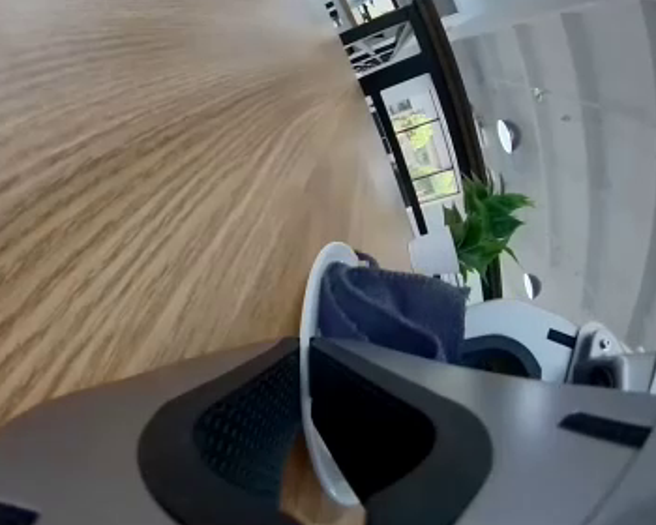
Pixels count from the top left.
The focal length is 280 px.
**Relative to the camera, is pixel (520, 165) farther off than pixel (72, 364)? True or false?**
true

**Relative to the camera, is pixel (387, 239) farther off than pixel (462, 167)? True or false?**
false

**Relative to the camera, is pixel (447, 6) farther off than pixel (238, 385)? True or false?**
true

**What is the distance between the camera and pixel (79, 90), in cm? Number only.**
5.1

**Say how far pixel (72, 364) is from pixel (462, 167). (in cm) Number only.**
90.6

